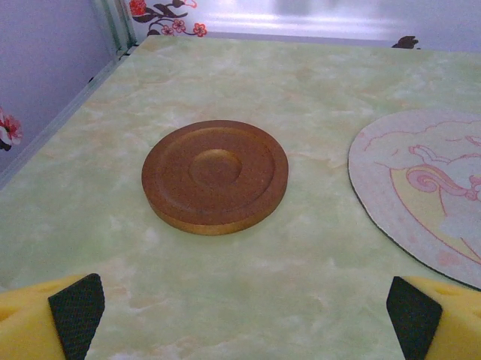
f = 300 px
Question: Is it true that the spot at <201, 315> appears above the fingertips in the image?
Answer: No.

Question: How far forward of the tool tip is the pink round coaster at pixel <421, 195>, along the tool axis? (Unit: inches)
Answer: Roughly 4.4 inches.

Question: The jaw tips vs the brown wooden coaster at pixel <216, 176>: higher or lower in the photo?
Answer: Lower.

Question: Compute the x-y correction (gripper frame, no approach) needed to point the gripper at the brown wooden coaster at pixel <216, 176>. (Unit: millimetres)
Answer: Left: 22 millimetres; down: 33 millimetres.

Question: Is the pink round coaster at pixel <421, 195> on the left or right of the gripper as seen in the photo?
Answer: Right.

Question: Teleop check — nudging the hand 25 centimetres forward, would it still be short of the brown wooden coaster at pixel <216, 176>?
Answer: No.

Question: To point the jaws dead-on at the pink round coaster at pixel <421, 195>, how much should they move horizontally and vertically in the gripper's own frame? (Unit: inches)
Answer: Right: 5.0 inches; down: 1.6 inches.

